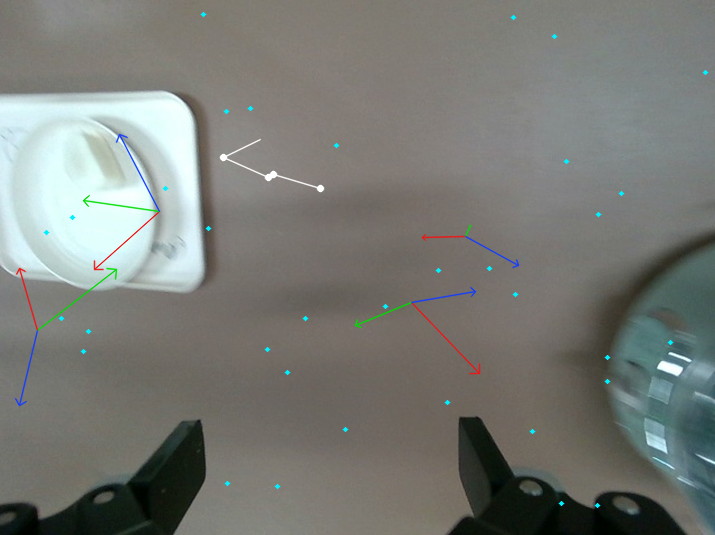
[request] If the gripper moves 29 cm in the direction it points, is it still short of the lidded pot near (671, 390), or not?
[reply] No.
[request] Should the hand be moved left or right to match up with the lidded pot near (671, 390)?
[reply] right
